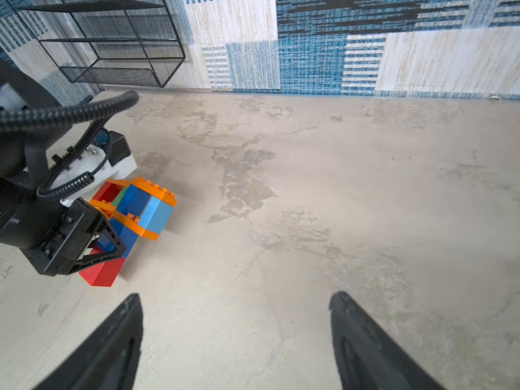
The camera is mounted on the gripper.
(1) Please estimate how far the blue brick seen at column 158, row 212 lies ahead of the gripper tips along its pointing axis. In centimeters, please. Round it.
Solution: 22
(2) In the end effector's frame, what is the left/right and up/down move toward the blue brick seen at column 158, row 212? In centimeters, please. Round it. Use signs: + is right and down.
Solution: (-11, 11)
